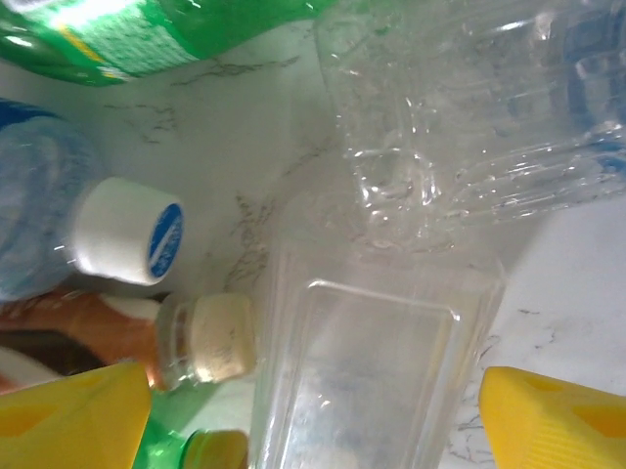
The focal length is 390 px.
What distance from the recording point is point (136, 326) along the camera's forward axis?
0.131 metres

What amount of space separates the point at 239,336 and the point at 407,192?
0.080 meters

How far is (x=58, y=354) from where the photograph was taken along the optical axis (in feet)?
0.406

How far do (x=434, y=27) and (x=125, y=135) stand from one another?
0.383 ft

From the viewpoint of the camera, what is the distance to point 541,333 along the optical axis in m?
0.148

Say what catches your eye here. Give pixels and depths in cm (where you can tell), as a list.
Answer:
- white-capped bottle (122,230): 10.7 cm
- flat-sided clear bottle (372,382)

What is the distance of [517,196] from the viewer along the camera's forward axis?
136 millimetres

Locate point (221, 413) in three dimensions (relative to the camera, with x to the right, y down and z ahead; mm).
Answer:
(-42, 81, 176)

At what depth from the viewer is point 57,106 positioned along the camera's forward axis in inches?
5.72

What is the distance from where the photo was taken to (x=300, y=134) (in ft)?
0.454

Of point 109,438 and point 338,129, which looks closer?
point 109,438

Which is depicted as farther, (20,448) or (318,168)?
(318,168)

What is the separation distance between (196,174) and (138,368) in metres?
0.080

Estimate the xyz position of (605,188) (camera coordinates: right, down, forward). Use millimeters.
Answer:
(101, -17, 132)

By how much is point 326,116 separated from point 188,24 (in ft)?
0.187

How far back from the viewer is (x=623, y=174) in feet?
0.425

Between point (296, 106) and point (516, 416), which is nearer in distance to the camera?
point (516, 416)

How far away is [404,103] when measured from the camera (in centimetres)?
13.2
